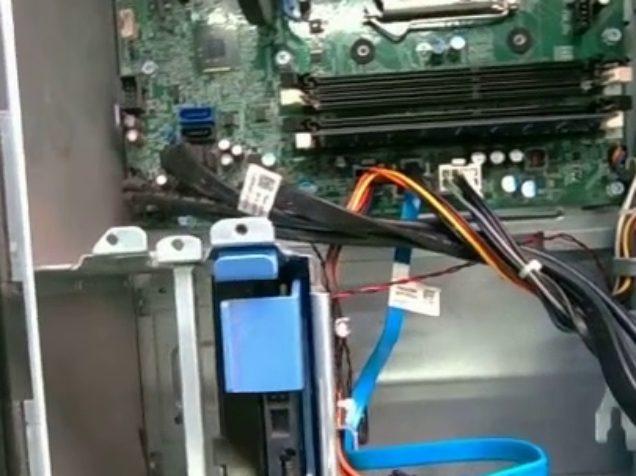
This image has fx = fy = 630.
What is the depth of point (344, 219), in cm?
24.2
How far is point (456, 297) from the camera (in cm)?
32.5
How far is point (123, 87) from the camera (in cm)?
29.8
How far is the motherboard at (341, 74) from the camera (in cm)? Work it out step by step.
Real span ≈ 23.7 cm
Opposite edges: (121, 74), (630, 74)
Apparent span = 630 − 121 = 509 px
Distance = focal length × real span / apparent span = 630 × 23.7 / 509 = 29.3 cm
